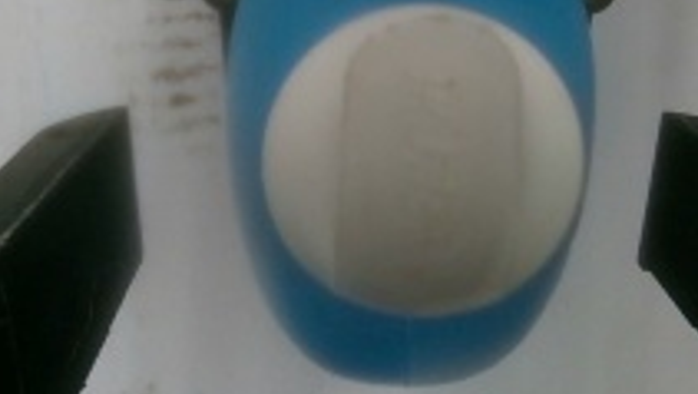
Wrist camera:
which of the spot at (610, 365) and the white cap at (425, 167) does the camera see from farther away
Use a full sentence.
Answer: Given the spot at (610, 365) and the white cap at (425, 167), the farther one from the lens is the spot at (610, 365).
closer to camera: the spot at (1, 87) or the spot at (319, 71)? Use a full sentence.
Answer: Comparing how far the spot at (1, 87) and the spot at (319, 71) are from the camera, the nearer is the spot at (319, 71).
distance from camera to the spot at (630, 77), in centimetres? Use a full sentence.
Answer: The camera's distance to the spot at (630, 77) comes out to 28.7 centimeters.
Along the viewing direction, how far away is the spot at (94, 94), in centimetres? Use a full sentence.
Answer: Seen from the camera, the spot at (94, 94) lies at a depth of 30.0 centimeters.
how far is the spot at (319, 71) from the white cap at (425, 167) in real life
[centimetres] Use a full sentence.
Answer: In the real scene, the white cap at (425, 167) and the spot at (319, 71) are separated by 1.7 centimeters, point to point.
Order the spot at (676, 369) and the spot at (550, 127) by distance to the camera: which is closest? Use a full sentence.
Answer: Depth-wise, of the spot at (676, 369) and the spot at (550, 127), the nearer is the spot at (550, 127).
